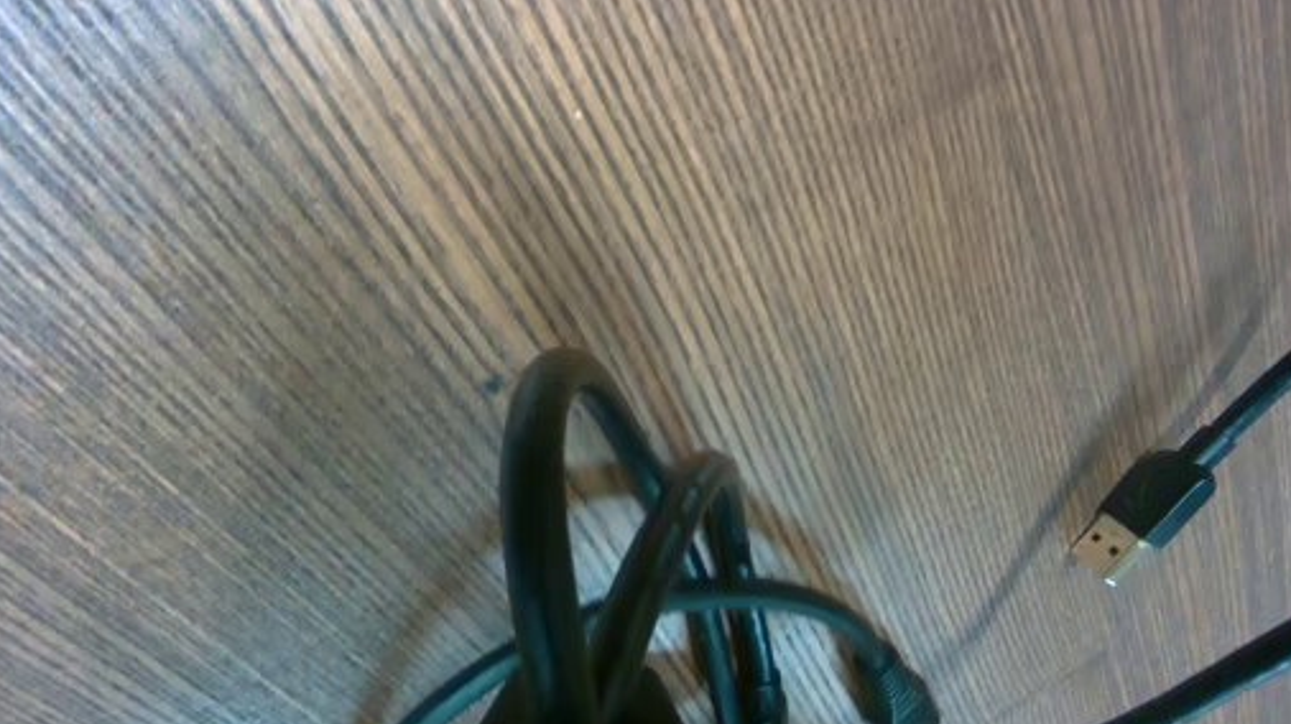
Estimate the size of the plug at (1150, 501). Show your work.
True span ≈ 3.4 cm
Edge pixels: (1088, 564), (1193, 459)
Span in pixels = √((1193 - 1088)² + (564 - 459)²) = 148 px
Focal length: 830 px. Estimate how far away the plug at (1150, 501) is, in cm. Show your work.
Distance = focal length · true span / span in pixels = 830 · 3.4 / 148 = 19.1 cm
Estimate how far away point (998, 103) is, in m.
0.141
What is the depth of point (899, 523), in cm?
17.5
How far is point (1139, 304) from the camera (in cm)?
17.3
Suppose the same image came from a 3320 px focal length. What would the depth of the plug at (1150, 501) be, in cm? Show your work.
Distance = focal length · true span / span in pixels = 3320 · 3.4 / 148 = 76.3 cm
